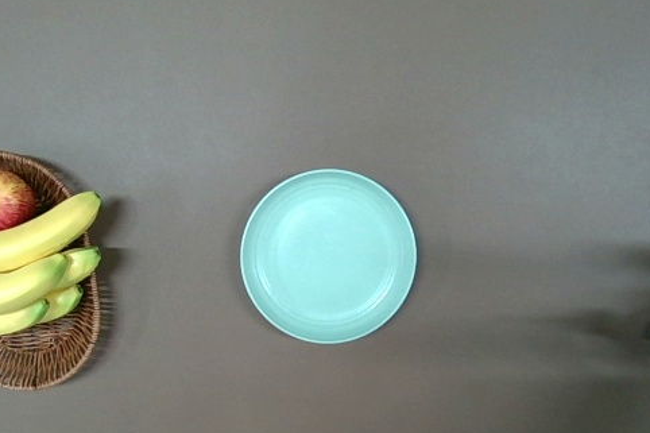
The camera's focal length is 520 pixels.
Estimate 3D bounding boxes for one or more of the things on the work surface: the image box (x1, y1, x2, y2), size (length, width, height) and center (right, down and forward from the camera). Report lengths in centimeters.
1. turquoise plate: [240, 169, 417, 344]; [19.3, 19.3, 2.0]; [0.3, 4.7, 60.7] cm

